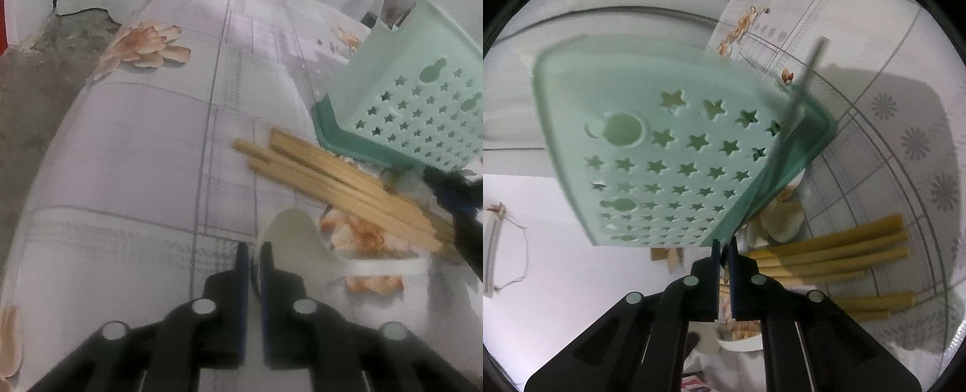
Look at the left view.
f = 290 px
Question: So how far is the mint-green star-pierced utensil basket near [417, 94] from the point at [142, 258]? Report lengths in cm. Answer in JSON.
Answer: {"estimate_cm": 20.7}

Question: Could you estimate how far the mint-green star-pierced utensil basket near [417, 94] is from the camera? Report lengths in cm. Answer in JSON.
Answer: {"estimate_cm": 17.1}

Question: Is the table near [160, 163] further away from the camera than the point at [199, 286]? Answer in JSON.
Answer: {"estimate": true}

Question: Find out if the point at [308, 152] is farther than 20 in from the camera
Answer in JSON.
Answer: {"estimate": false}

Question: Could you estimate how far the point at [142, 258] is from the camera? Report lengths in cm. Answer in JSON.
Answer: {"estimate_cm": 12.8}

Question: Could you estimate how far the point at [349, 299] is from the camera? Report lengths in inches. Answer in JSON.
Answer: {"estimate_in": 6.3}

